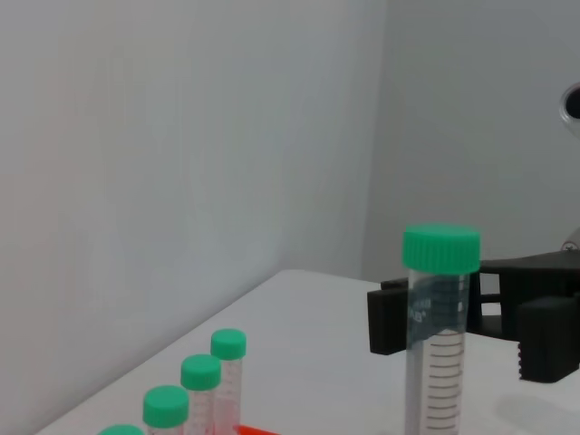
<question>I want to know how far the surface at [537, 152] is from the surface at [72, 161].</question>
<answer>Just about 93.6 cm.</answer>
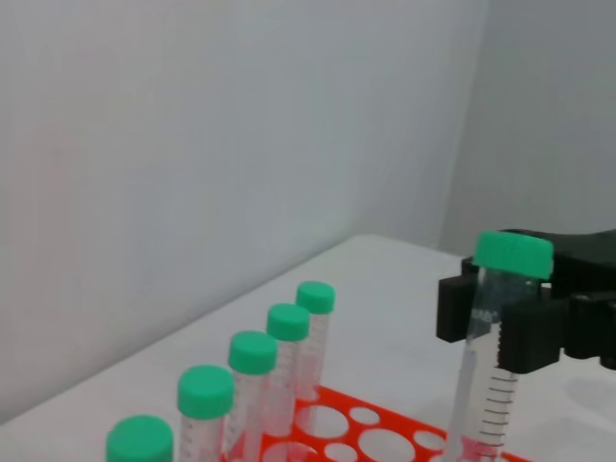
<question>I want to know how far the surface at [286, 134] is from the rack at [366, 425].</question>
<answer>Just about 33.5 cm.</answer>
